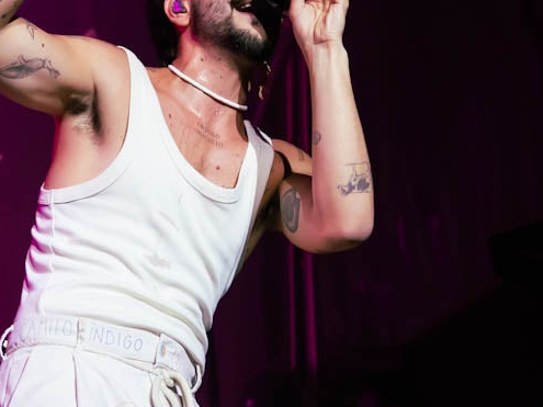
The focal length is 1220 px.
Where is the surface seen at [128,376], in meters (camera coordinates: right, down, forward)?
(-0.24, 0.29, 2.07)

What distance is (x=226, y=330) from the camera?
5.51 m

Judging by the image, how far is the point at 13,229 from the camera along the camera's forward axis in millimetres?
6986

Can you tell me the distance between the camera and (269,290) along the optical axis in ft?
17.5

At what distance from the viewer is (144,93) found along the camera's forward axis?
2326 mm

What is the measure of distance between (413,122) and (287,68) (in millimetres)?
989

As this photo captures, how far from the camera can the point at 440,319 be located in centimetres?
433

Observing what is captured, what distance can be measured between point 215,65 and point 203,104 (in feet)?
0.36

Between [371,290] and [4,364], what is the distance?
269 centimetres

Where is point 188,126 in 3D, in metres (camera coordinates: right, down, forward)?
(-0.17, -0.16, 2.47)

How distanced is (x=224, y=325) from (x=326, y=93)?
3.14 m

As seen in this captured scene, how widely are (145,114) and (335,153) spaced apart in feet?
1.41

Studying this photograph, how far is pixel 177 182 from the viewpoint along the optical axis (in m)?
2.26

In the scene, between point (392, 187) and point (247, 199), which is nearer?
point (247, 199)

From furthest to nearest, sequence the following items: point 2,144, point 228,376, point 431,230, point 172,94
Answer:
point 2,144
point 228,376
point 431,230
point 172,94

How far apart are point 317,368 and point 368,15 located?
55.7 inches

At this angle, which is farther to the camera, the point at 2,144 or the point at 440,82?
the point at 2,144

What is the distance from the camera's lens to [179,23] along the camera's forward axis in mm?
2733

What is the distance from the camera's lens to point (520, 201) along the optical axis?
4057 millimetres

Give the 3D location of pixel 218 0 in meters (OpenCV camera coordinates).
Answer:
(-0.11, -0.44, 2.65)

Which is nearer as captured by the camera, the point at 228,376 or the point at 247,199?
the point at 247,199

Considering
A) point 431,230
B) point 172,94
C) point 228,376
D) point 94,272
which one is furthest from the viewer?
point 228,376

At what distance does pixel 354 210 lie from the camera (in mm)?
2502
